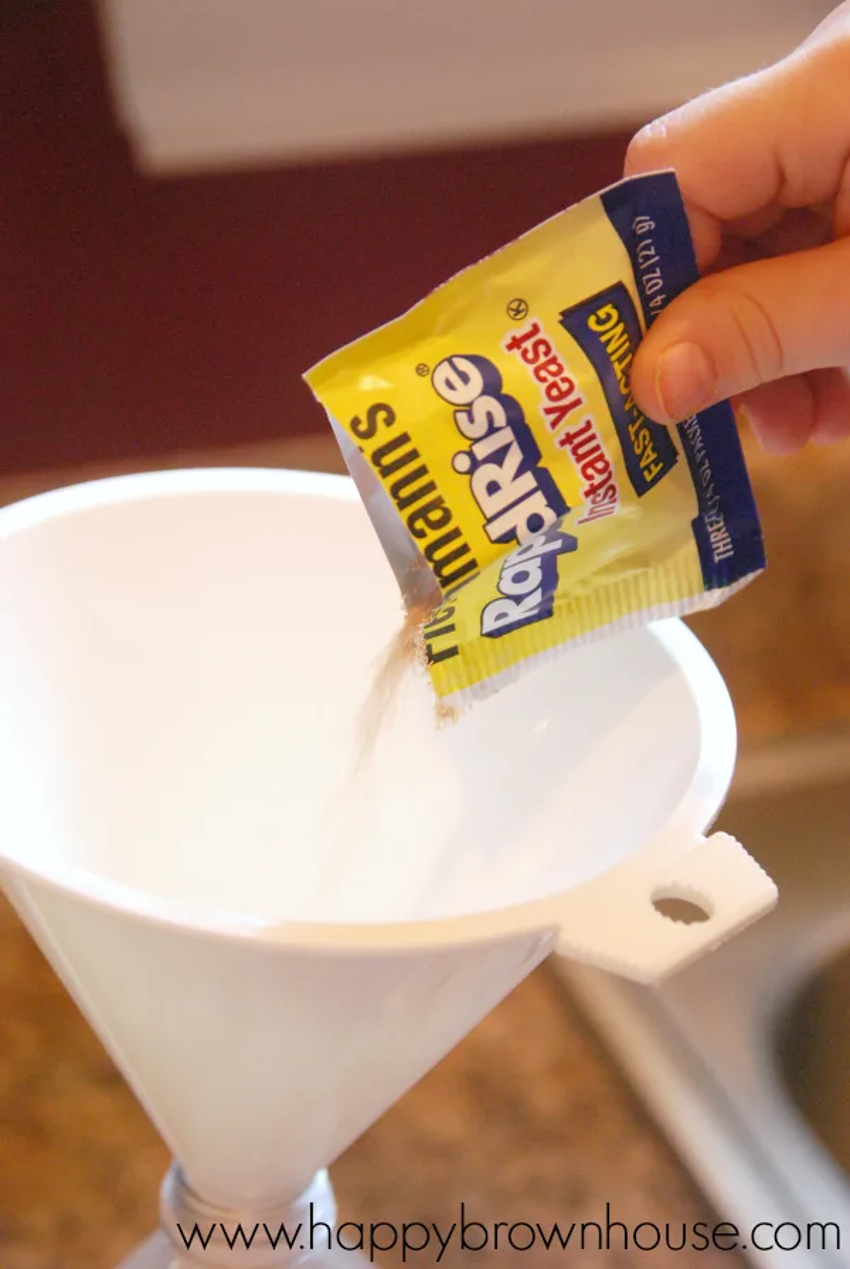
I want to know how far the funnel handle is from the camera. Answer: about 27.8 cm
